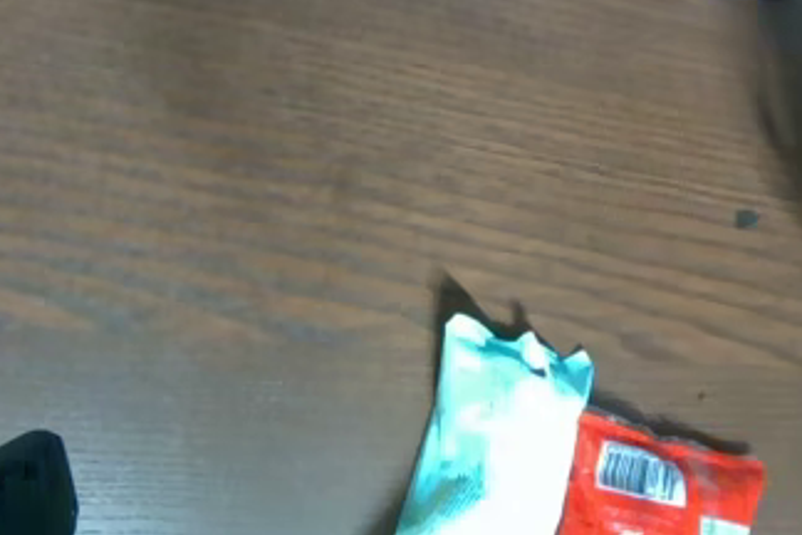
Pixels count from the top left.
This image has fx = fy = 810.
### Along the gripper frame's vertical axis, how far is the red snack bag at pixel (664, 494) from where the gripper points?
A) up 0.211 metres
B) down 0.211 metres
B) down 0.211 metres

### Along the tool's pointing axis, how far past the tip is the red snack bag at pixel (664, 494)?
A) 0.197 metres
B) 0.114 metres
A) 0.197 metres

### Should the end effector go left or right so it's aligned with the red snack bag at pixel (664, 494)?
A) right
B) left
A) right

